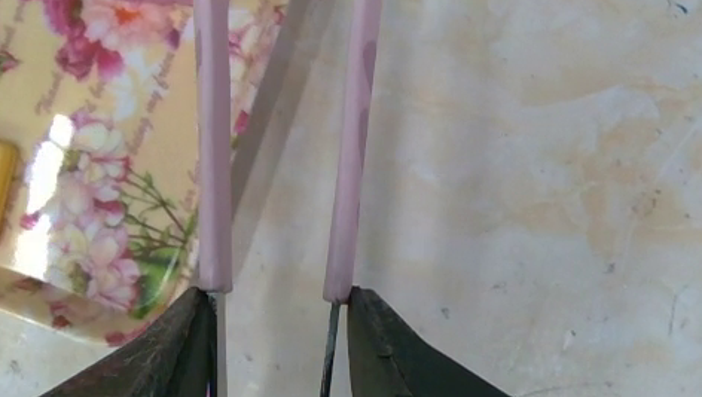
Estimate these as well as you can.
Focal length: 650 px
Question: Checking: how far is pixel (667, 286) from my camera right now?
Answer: 19.6 centimetres.

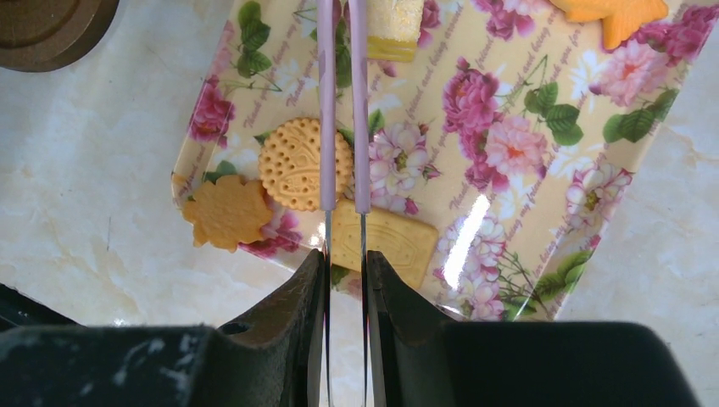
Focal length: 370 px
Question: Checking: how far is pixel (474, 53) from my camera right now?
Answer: 18.6 centimetres.

